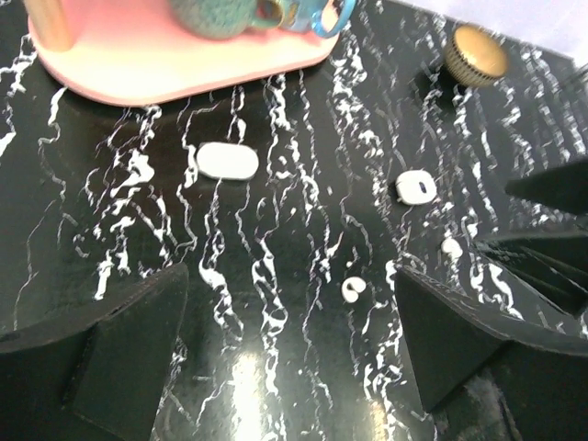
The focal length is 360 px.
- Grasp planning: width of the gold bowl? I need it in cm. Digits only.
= 10.4
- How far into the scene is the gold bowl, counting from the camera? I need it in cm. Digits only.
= 57.2
